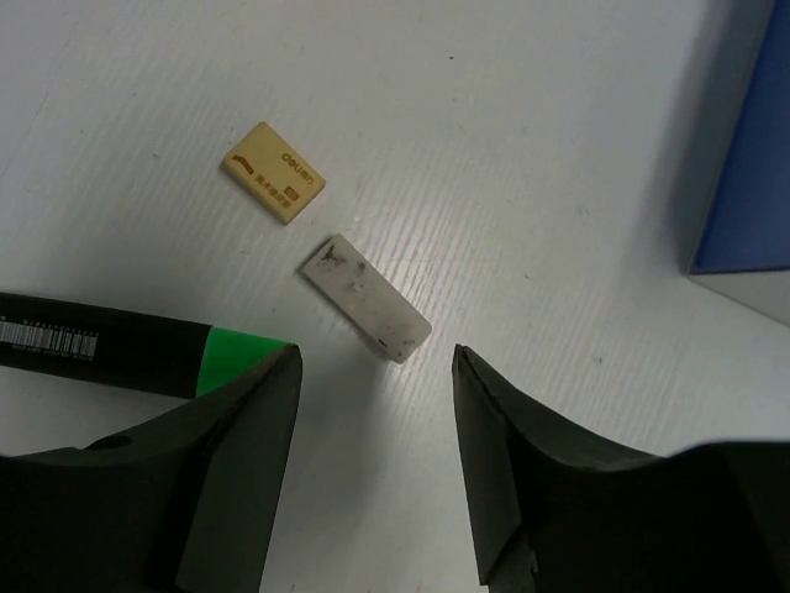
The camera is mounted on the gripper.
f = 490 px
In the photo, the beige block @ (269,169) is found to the left of the gripper.
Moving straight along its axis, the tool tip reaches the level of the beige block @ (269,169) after seven centimetres.
